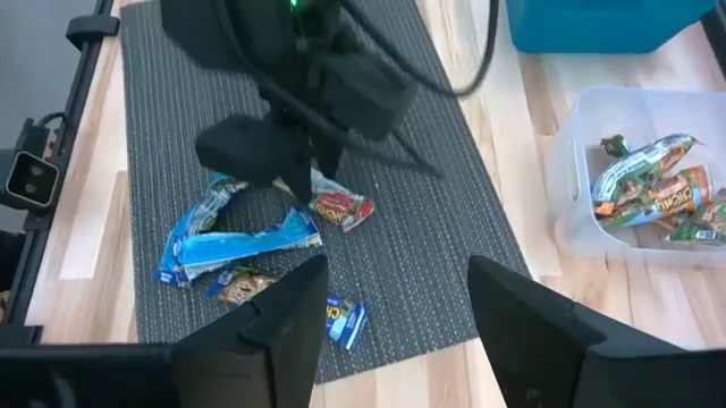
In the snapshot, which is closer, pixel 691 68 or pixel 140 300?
pixel 140 300

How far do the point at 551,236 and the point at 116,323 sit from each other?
412 mm

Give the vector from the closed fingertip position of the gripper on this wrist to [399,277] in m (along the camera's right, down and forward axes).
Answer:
(0.022, 0.047, 0.232)

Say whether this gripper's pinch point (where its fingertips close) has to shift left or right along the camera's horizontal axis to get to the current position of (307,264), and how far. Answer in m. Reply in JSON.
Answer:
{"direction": "left", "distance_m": 0.026}

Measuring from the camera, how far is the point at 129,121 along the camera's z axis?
40.2cm

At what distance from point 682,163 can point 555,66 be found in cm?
16.5

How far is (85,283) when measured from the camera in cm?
34.1

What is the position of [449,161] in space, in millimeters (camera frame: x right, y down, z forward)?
(88, -47, 382)

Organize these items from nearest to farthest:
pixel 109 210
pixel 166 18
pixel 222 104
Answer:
pixel 166 18 < pixel 109 210 < pixel 222 104

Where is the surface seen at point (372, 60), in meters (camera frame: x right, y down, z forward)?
(0.006, -0.101, 0.254)

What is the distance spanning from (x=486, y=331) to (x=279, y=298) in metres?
0.054

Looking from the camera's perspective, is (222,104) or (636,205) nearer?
(636,205)

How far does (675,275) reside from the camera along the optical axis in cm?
34.1

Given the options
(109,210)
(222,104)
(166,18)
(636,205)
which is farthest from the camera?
(222,104)

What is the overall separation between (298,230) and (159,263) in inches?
5.41

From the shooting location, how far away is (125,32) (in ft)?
1.463

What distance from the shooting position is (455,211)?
1.192 ft

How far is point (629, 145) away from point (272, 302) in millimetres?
394

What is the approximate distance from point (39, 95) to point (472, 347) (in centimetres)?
53.6

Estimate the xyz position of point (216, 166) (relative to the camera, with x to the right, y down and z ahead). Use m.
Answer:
(-0.101, -0.028, 0.250)

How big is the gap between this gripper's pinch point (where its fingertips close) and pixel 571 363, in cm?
5.4

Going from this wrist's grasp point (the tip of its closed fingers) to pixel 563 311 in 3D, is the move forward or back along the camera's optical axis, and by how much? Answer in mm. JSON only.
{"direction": "back", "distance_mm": 39}

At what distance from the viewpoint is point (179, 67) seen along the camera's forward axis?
0.427 metres

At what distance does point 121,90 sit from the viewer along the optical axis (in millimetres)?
416

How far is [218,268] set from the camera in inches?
12.96

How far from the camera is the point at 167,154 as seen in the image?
15.22 inches

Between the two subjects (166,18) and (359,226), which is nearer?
(166,18)
